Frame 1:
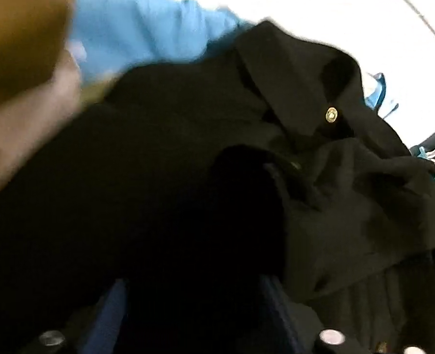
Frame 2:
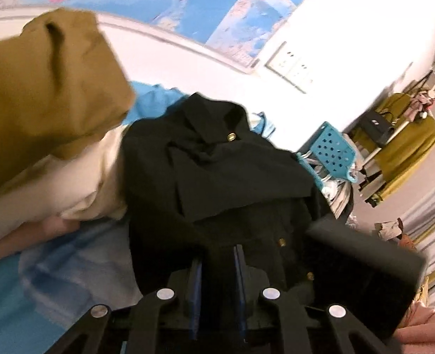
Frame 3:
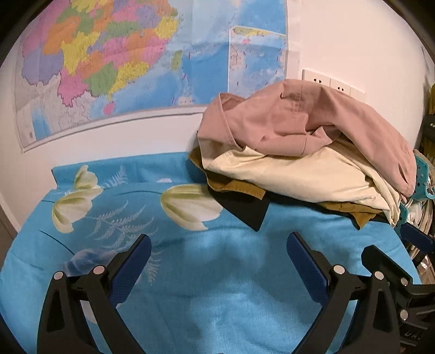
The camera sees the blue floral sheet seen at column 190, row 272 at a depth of 20.4cm.
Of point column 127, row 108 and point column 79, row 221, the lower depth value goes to point column 79, row 221.
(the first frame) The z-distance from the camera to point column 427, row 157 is 73.5cm.
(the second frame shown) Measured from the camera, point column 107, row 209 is 19.0cm away.
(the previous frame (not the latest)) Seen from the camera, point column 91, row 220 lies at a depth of 19.7cm.
